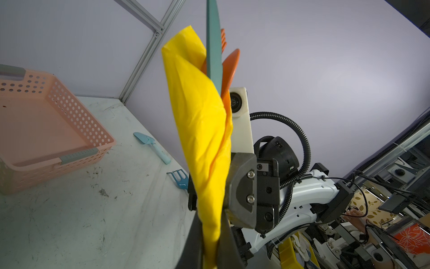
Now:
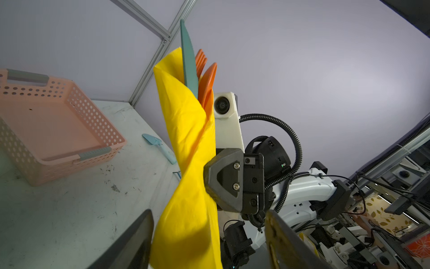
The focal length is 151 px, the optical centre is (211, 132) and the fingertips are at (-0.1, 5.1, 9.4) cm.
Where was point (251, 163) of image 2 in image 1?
[263, 169]
